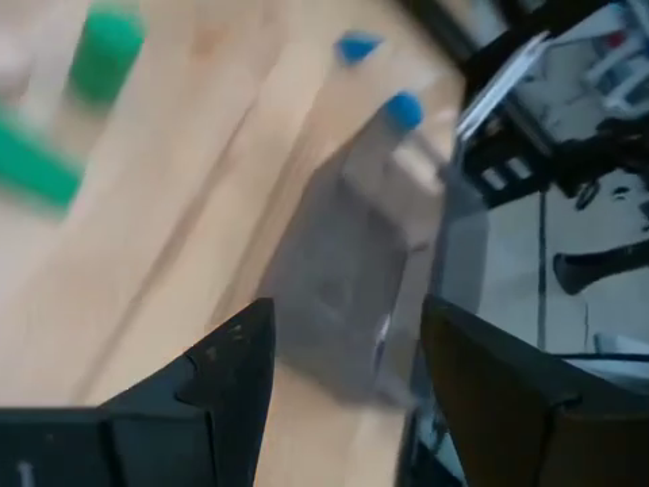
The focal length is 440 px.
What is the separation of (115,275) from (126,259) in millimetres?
12

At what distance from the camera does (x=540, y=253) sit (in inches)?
100.62

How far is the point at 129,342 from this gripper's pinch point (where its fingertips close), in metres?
0.17

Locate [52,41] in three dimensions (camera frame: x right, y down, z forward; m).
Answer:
(-0.168, -0.124, 0.261)

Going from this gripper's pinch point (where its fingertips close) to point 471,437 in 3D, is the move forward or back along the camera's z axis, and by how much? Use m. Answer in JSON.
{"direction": "back", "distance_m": 0.029}

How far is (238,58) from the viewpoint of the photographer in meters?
0.36

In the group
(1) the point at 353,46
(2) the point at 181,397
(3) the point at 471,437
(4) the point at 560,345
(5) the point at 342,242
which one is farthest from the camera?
(4) the point at 560,345

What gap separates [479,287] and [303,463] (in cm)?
17.8

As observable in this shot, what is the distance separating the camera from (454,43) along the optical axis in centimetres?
59.5

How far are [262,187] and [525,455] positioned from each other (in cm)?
28.8

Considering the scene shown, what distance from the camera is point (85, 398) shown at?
0.706ft

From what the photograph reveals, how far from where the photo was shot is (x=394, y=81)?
1.639 ft

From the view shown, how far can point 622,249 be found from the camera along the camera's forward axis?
2.51m

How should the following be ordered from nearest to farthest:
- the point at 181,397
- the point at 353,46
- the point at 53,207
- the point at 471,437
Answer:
1. the point at 181,397
2. the point at 471,437
3. the point at 53,207
4. the point at 353,46

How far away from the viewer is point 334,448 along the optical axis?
0.30 metres

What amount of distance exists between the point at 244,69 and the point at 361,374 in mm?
261

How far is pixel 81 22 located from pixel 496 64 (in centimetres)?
51.0

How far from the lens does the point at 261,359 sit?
86mm

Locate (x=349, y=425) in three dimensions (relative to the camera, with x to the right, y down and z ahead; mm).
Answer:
(18, 131, 315)

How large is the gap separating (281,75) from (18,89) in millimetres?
209

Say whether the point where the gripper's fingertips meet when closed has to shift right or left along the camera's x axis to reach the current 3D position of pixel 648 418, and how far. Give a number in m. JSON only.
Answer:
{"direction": "right", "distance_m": 0.027}

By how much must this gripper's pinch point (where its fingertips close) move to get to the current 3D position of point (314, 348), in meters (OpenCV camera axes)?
(-0.013, 0.056, 0.207)

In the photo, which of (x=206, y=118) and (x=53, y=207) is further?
(x=206, y=118)

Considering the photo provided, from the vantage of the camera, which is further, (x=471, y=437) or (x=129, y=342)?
(x=129, y=342)

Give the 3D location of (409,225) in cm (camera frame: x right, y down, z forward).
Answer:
(8.0, -1.7, 42.1)

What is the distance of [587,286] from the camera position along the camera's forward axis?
2716 mm

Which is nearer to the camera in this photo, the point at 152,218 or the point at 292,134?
the point at 152,218
